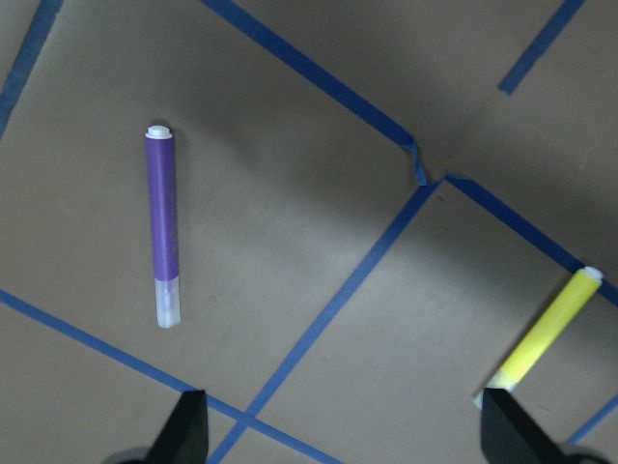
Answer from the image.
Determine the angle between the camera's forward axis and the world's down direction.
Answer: 21 deg.
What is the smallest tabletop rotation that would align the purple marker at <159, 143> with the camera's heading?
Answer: 7 deg.
